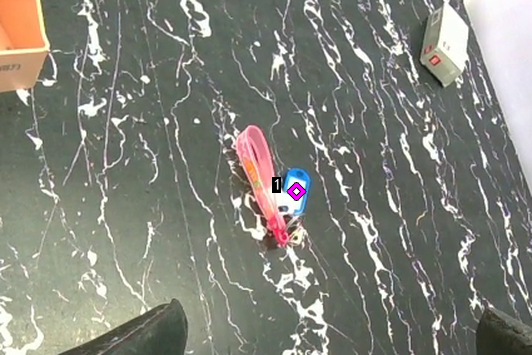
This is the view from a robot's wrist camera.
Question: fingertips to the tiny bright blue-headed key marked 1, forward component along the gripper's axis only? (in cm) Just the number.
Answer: 24.6

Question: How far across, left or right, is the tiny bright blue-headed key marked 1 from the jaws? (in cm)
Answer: left by 3.4

